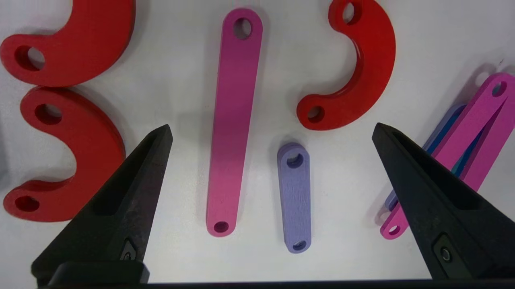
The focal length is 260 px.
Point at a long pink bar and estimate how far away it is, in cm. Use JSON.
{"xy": [240, 49], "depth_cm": 11.7}
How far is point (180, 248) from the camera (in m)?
0.167
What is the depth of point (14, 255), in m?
0.143
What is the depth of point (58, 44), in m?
0.100
